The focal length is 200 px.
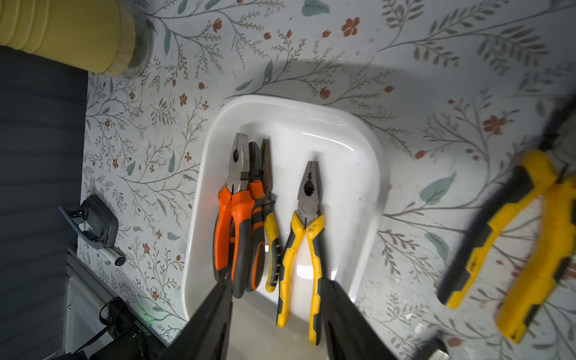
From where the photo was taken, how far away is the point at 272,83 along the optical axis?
0.23m

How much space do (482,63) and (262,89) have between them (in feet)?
0.65

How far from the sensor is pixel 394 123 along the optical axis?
0.18 metres

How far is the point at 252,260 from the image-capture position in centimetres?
21.7

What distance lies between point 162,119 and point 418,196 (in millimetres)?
351

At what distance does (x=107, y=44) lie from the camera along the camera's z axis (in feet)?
0.88

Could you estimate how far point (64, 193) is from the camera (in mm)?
443

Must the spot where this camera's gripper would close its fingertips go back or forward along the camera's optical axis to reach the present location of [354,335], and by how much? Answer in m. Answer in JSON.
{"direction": "back", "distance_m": 0.029}

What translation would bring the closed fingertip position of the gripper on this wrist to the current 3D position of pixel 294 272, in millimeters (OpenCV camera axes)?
(17, 53, 139)

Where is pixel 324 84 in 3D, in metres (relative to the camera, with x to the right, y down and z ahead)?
(0.047, -0.088, 0.208)

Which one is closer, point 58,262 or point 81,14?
point 81,14

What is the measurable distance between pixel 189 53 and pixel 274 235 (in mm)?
260

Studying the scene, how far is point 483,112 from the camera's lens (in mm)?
157

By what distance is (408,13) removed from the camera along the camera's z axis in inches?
6.86

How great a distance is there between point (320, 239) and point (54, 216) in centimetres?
58.6

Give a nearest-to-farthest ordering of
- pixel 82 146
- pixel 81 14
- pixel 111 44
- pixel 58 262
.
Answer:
1. pixel 81 14
2. pixel 111 44
3. pixel 82 146
4. pixel 58 262

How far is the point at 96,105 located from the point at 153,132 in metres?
0.18

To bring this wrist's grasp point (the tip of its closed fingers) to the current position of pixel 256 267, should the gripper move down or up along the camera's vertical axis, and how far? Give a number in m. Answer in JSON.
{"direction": "down", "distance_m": 0.042}

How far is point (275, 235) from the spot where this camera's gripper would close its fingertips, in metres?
0.13

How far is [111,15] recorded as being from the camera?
255 millimetres

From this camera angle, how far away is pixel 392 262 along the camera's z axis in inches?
7.48

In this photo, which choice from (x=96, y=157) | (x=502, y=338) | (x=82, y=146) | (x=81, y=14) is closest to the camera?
(x=502, y=338)

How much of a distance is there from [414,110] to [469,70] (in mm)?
44

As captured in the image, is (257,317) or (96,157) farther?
(96,157)

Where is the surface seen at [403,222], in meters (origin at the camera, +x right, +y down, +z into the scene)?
(0.114, 0.040, 0.184)

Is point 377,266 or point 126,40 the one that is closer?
point 377,266

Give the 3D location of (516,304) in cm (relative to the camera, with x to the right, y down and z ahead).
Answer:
(17.2, 8.6, 14.7)
